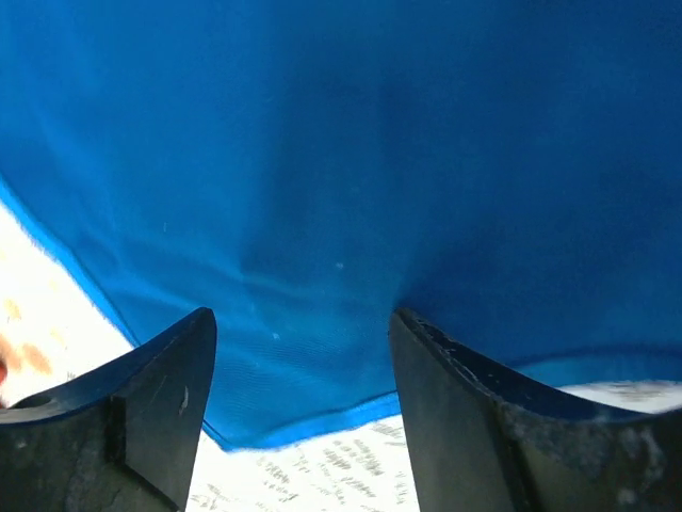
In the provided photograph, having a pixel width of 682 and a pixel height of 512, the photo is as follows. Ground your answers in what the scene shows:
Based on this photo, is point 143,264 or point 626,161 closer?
point 626,161

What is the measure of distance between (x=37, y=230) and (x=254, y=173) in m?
0.141

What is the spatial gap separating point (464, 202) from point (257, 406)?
13.4cm

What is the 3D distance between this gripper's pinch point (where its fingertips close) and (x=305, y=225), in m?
0.030

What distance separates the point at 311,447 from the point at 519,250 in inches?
5.11

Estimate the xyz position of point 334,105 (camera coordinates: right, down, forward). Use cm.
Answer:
(-0.2, -4.2, 13.0)

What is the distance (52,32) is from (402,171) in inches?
5.35

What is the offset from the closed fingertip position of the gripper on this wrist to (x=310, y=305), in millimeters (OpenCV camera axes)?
(2, -2, 16)

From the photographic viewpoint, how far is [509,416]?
66 mm

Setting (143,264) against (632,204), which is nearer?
(632,204)

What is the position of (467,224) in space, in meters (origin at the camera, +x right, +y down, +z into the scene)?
(0.035, -0.009, 0.131)

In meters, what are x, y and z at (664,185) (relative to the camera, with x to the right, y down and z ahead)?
(0.073, -0.016, 0.109)

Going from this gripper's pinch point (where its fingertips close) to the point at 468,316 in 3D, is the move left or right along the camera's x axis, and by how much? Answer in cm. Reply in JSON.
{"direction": "right", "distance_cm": 5.1}

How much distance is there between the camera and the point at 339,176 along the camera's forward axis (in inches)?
5.49

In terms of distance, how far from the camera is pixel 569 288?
0.420ft

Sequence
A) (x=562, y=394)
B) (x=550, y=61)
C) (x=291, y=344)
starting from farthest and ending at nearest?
(x=291, y=344) → (x=550, y=61) → (x=562, y=394)

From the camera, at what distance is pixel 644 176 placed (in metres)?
0.110

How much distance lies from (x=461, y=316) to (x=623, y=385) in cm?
4.7

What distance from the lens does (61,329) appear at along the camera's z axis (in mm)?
252

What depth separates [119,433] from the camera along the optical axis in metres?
0.071

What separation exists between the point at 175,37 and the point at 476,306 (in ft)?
0.407

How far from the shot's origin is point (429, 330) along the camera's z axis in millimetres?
122

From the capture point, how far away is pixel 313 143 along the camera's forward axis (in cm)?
13.8

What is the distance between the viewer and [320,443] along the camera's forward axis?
0.655 ft

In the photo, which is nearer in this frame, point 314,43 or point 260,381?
point 314,43

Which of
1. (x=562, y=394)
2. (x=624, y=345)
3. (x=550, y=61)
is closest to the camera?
(x=562, y=394)

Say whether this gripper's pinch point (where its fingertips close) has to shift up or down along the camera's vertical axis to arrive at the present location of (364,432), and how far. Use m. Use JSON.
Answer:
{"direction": "down", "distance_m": 0.051}
